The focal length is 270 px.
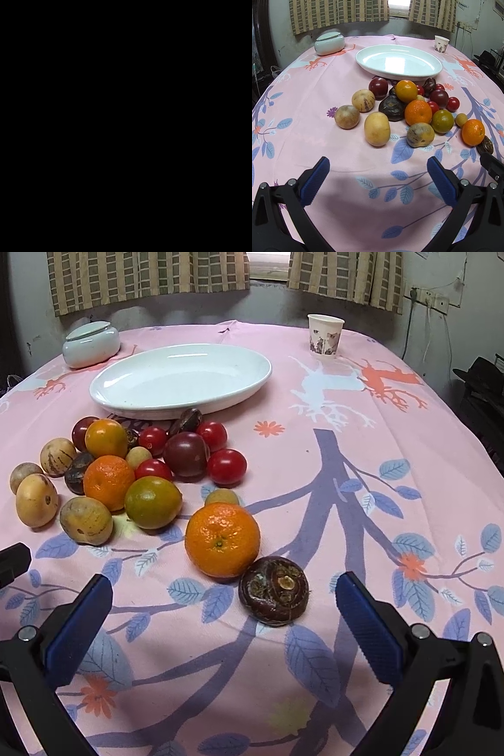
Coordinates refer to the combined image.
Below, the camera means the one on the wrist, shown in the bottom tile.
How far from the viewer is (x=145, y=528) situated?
0.18 metres

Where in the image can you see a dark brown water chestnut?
(275, 596)

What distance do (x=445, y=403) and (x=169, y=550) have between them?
1.55m

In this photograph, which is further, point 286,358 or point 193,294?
point 193,294

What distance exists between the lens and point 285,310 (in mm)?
915

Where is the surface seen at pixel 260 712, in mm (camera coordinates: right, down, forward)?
(8, 114, 115)

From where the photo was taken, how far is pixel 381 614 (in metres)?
0.08

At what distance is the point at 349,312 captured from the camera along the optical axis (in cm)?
88.2

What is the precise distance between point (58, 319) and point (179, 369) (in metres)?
1.22

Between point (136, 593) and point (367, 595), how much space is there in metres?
0.14

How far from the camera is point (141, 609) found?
5.94 inches

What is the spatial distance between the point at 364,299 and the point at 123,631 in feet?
3.69

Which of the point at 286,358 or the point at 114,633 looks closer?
the point at 114,633

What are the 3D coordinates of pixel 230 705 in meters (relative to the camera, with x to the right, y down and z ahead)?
(-0.009, 0.112, 0.117)

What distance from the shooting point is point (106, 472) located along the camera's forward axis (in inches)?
7.20

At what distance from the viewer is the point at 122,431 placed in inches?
8.22

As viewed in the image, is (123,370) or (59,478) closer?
(59,478)

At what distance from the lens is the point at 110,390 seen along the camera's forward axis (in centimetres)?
32.8
